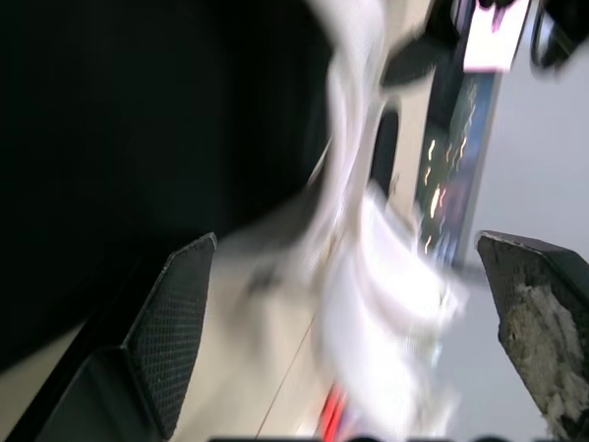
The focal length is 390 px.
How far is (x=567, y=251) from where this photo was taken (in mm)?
72

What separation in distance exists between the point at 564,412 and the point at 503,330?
0.069 feet

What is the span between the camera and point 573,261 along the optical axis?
0.224 ft

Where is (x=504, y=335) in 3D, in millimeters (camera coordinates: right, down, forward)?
(47, 25, 83)

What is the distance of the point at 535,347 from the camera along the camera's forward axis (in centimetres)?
7.2

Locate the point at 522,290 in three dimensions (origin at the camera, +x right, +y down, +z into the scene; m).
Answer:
(0.047, 0.014, 0.077)

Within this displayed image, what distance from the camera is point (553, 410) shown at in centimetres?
6.7

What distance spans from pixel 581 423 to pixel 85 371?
78mm

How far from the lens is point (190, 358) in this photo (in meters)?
0.084

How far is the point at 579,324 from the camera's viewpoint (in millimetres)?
60

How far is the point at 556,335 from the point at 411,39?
19.6 cm

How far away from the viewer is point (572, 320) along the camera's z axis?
62 millimetres

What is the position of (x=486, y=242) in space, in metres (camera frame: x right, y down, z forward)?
(0.049, 0.006, 0.097)

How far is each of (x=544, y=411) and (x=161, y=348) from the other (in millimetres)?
72

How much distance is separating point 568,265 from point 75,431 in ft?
0.280

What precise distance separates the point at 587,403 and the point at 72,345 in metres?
0.082

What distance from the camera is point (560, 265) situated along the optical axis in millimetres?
67

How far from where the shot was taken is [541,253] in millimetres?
71
